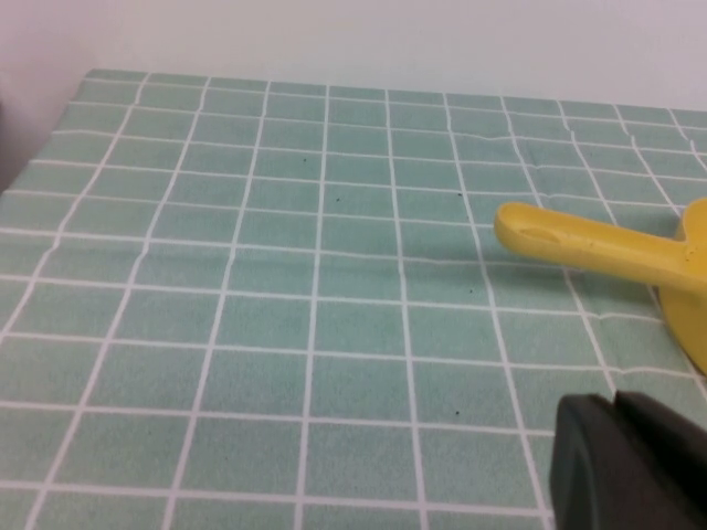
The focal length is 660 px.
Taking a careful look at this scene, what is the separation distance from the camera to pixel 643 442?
0.304 ft

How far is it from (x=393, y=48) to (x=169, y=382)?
387mm

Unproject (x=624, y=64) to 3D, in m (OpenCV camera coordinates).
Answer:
(0.245, -0.188, 0.600)

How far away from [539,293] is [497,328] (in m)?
0.045

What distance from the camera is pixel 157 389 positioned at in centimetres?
32.6

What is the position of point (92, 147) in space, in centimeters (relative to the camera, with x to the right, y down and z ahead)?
(-19.3, -9.6, 50.4)

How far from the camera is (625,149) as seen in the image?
0.556 metres

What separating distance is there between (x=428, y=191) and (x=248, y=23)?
23.2 centimetres

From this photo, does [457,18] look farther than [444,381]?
Yes

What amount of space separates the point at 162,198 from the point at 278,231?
0.087 metres

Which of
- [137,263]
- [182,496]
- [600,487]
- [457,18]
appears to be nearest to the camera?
[600,487]

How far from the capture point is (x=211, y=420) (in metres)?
0.313

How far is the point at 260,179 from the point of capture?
484mm

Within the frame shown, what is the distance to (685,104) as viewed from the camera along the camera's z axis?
622 mm

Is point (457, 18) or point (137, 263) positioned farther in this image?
point (457, 18)

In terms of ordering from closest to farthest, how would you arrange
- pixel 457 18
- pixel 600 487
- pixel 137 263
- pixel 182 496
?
pixel 600 487 → pixel 182 496 → pixel 137 263 → pixel 457 18

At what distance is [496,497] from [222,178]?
0.297 metres

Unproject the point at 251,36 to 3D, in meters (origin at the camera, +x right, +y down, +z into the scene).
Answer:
(-0.086, -0.208, 0.585)

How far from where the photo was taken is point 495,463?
12.01 inches

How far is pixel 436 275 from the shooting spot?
16.14 inches

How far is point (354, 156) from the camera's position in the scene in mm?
519

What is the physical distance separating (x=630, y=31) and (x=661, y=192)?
0.168 metres

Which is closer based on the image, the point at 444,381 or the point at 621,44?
the point at 444,381
